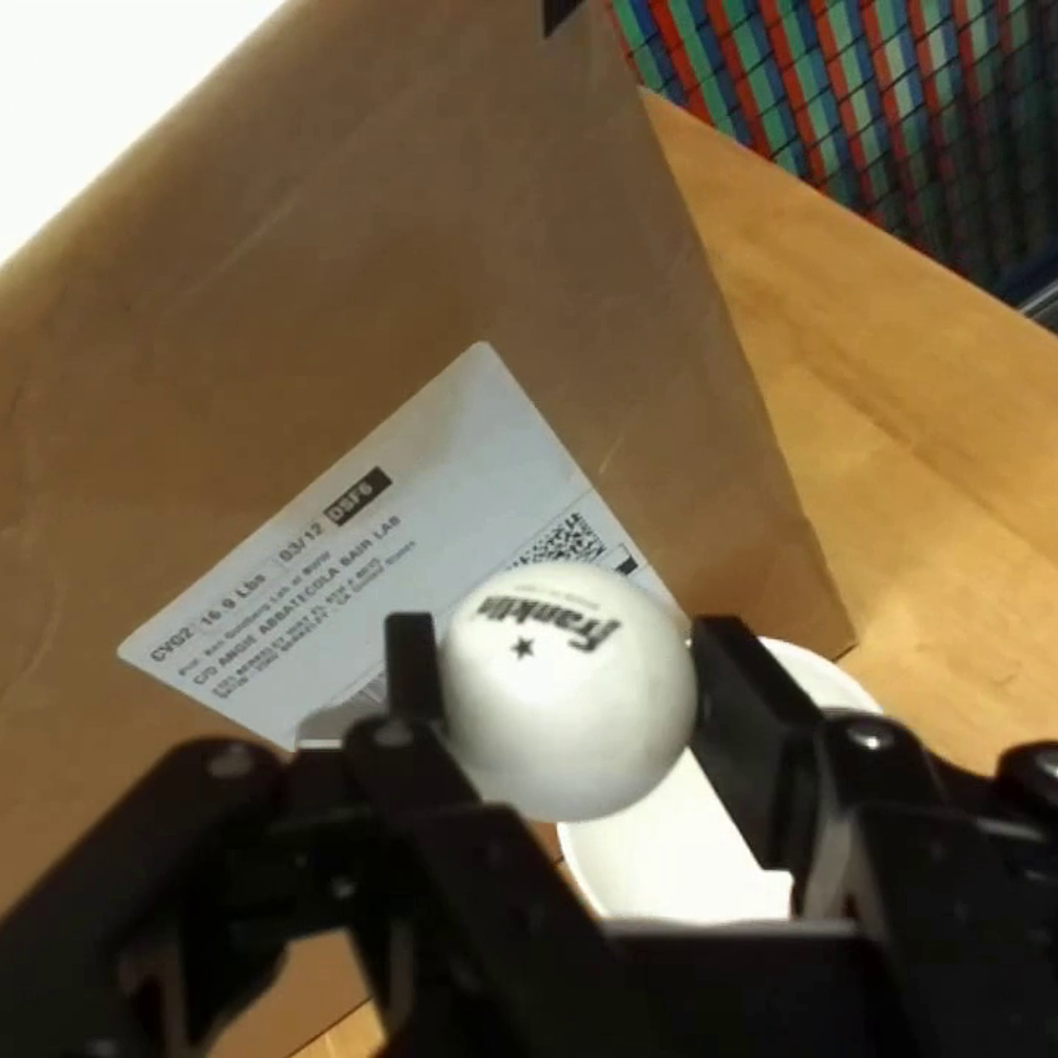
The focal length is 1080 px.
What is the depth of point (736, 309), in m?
0.477
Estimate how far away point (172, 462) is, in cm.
20.1
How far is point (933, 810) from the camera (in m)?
0.104
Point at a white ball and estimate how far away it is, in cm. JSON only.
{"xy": [572, 688], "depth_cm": 15.1}
